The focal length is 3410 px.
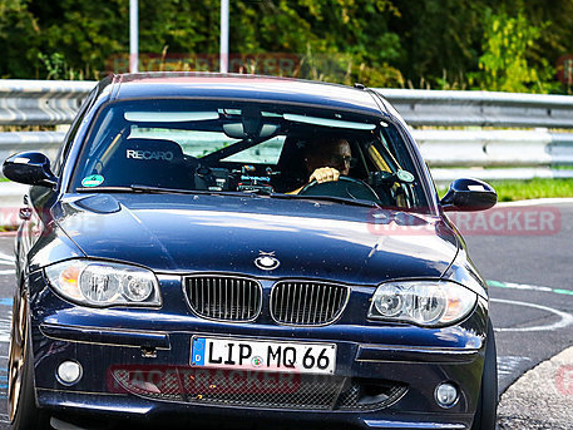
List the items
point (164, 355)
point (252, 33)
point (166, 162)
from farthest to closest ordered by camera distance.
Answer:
point (252, 33), point (166, 162), point (164, 355)

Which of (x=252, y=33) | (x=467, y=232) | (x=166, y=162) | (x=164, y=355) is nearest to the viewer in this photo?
(x=164, y=355)

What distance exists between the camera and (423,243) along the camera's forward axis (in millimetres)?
13104

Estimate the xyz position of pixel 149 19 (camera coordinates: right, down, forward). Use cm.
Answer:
(-270, -386, 6726)

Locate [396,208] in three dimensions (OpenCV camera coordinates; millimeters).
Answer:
(467, -26, 14433)

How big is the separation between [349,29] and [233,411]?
213 feet

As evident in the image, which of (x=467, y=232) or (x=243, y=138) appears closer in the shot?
(x=243, y=138)

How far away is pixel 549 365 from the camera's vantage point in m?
18.4

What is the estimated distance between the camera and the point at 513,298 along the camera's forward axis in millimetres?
23493

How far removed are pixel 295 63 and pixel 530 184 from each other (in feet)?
73.8

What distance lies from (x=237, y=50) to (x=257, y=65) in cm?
1351

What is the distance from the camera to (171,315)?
1187 centimetres

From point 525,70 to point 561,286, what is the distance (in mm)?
47943

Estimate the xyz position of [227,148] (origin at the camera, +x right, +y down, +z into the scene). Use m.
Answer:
(-0.27, -0.30, 15.58)

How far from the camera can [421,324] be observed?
1233 centimetres

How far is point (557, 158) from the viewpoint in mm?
42415

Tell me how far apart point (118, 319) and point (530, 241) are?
19.2 meters

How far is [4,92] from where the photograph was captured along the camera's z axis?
1170 inches

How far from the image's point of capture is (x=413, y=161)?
15.2 meters

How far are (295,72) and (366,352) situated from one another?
43471 millimetres

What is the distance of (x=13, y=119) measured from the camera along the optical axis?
97.7 feet

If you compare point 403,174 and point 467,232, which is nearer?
point 403,174

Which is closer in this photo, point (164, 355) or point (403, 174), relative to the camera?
point (164, 355)
